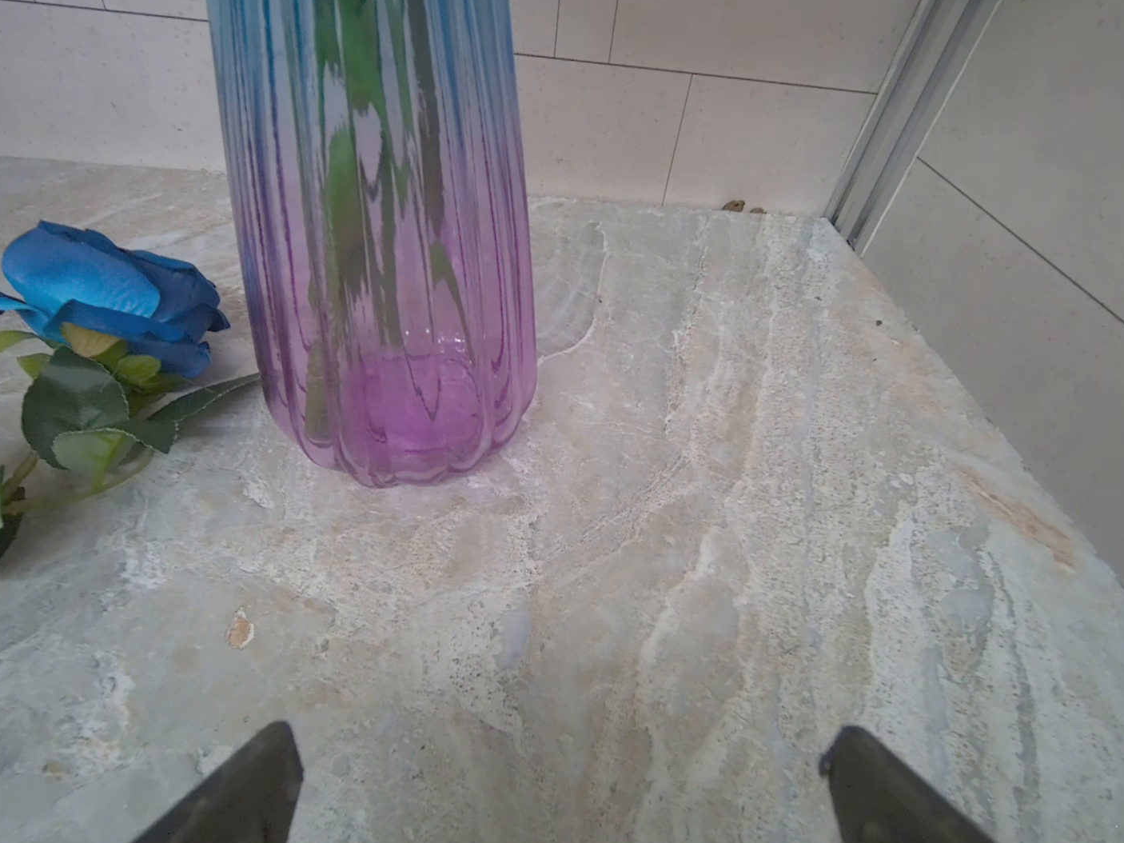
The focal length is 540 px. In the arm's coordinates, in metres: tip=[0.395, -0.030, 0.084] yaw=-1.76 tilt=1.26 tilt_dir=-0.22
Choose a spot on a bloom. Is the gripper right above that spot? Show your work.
Bloom: pixel (133, 294)
Spot straight below the gripper: (541, 837)
Offset right in the picture ≈ -0.160 m
Offset up in the picture ≈ 0.141 m
Picture right, in the arm's axes = (cos(yaw), sin(yaw)) = (cos(-1.76), sin(-1.76)) = (-0.188, -0.982)
Picture up, in the arm's axes = (-sin(yaw), cos(yaw)) = (0.982, -0.188)
Move = offset right × picture right + offset up × picture up = -0.160 × (-0.188, -0.982) + 0.141 × (0.982, -0.188) = (0.169, 0.131) m
Target = tip + move = (0.395, -0.030) + (0.169, 0.131) = (0.564, 0.101) m
Length of the move = √(0.169² + 0.131²) = 0.214 m
Lined up (within 0.02 m)? 0.214 ≥ 0.02, so no
